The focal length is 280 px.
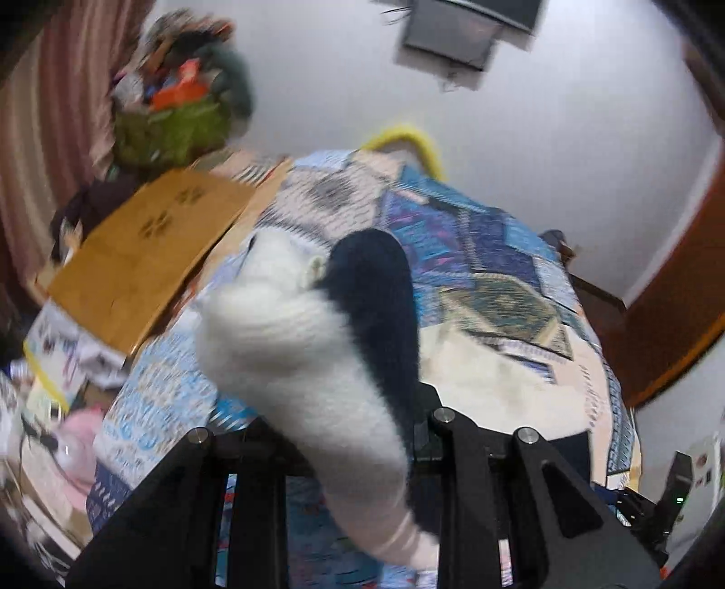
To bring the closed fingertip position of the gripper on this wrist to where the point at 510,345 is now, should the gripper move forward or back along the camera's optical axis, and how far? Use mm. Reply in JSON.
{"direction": "forward", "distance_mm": 177}

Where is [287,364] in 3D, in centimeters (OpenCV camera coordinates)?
(-1.8, 1.7, 6.3)

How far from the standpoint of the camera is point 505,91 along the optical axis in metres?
0.945

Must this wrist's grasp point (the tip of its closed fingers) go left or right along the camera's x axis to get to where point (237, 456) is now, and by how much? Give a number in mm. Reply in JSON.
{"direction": "left", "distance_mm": 34}

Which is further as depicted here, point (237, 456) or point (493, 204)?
point (493, 204)

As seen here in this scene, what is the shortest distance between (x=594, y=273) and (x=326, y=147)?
2028 mm

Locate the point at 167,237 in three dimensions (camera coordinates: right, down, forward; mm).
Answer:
(-391, -111, 451)

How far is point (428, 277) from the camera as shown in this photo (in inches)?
18.63

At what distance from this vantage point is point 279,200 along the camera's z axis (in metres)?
0.534

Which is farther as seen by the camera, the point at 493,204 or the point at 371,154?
the point at 493,204

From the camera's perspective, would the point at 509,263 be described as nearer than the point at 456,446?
No

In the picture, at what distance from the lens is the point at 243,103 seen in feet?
3.624

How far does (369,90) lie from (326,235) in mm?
1030

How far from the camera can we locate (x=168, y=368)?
247 millimetres

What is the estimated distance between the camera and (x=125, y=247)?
1.324ft

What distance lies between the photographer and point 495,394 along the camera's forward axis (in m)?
0.269

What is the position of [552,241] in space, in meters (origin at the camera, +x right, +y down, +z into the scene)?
(1.112, -0.299, 1.348)

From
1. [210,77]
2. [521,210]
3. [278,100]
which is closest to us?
[210,77]

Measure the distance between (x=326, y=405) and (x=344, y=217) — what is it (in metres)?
0.523

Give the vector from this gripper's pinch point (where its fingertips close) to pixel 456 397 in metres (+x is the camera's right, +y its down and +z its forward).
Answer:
(0.097, 0.074, 0.134)

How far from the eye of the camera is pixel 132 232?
1.419 ft

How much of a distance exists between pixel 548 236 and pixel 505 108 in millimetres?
793

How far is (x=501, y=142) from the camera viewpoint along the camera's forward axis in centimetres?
113.9

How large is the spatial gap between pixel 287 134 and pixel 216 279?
125.3 centimetres

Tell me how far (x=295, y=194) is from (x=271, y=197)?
52 mm

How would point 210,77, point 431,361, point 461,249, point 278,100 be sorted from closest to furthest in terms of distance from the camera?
point 431,361
point 461,249
point 210,77
point 278,100

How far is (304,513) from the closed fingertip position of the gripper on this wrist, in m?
0.157
